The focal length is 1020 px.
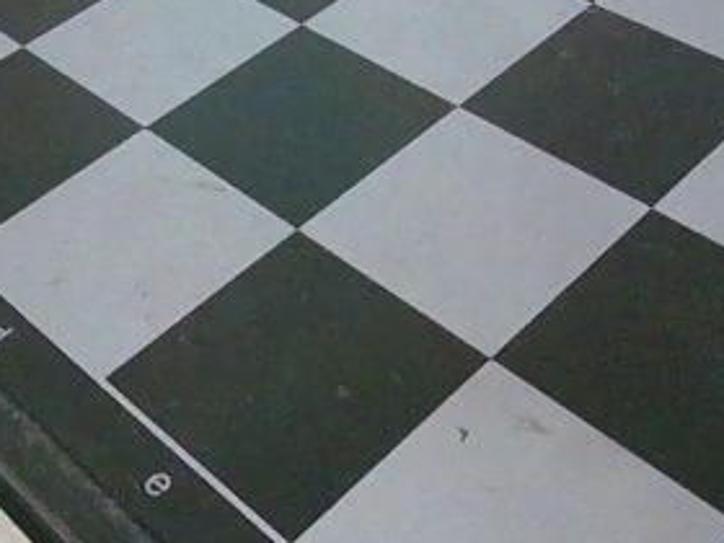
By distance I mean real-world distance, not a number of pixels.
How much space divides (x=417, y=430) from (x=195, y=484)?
32 mm

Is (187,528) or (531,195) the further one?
(531,195)

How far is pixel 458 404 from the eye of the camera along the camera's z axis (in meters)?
0.143

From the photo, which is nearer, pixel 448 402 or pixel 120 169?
pixel 448 402

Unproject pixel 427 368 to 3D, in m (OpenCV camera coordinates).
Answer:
(0.009, 0.014, 0.148)

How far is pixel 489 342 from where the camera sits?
15.0 cm

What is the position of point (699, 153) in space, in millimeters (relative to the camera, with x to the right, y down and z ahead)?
(56, -19, 175)

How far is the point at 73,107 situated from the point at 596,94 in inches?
3.80

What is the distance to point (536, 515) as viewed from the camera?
0.131 m

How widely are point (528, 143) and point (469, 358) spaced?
0.048 meters

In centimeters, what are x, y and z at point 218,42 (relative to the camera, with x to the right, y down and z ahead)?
(-2.9, -4.5, 20.4)

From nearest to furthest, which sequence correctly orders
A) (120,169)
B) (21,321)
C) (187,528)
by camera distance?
(187,528), (21,321), (120,169)

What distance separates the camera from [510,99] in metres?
0.187

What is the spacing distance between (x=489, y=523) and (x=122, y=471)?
1.99 inches

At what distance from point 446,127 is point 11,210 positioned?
0.254ft

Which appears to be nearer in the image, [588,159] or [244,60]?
[588,159]

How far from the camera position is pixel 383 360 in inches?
5.86

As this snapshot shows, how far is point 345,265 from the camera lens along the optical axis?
6.38 inches

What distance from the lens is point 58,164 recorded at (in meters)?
0.182

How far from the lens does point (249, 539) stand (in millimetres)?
130

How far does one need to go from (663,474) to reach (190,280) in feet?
0.252

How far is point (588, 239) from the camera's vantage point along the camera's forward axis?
163 millimetres

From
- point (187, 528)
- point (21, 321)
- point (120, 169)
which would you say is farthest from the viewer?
point (120, 169)
